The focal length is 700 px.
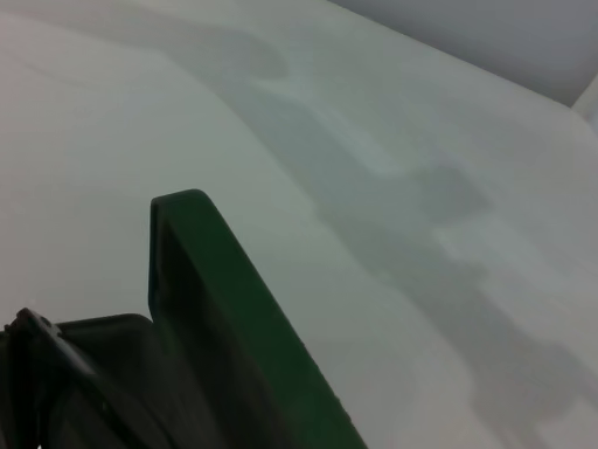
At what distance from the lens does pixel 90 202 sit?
0.998ft

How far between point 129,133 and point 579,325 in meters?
0.27

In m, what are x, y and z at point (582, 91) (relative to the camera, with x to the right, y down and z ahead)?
(0.264, -0.124, 0.667)

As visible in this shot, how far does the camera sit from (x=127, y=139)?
34.7cm

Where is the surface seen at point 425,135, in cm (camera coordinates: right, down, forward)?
(9.0, -6.4, 50.5)

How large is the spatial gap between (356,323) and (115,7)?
0.25 meters

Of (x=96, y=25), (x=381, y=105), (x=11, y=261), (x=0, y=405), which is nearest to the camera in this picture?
(x=0, y=405)

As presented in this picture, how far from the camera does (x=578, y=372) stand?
1.232 ft

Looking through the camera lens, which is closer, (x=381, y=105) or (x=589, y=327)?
(x=589, y=327)

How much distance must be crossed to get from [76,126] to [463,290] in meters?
0.22

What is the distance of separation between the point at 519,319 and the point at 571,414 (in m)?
0.06

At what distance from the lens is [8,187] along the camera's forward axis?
290mm

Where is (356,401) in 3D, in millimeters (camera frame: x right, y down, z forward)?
(24, 73, 290)

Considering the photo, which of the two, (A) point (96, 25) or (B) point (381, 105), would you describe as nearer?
(A) point (96, 25)

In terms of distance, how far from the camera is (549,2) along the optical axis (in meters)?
0.61

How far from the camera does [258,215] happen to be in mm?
350

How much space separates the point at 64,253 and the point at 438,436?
0.558 feet

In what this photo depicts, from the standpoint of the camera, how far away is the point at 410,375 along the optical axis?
31.6cm

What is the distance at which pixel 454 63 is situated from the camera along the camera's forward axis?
638 mm

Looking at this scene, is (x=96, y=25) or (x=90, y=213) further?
(x=96, y=25)

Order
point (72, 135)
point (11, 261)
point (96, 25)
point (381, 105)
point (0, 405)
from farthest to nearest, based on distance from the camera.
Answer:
1. point (381, 105)
2. point (96, 25)
3. point (72, 135)
4. point (11, 261)
5. point (0, 405)

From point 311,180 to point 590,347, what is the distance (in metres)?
0.18

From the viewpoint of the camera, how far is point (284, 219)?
0.36m
